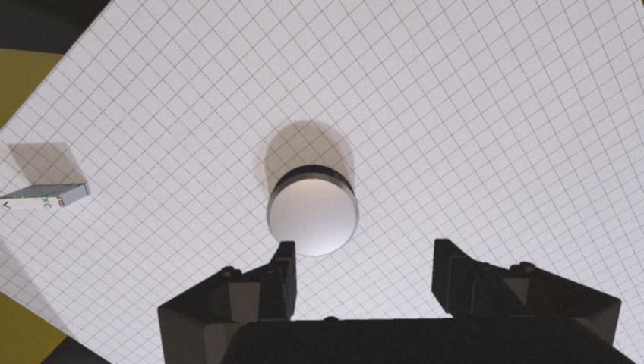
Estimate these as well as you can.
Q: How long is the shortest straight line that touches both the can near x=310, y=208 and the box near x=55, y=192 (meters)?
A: 0.18 metres
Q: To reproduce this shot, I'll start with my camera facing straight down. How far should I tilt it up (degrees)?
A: 20 deg
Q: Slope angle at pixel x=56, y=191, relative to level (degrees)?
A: 89 deg
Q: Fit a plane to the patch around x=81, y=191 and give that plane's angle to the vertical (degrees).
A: 0 deg
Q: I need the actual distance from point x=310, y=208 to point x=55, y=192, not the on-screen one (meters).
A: 0.23 metres
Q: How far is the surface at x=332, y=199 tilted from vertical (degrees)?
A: 90 deg
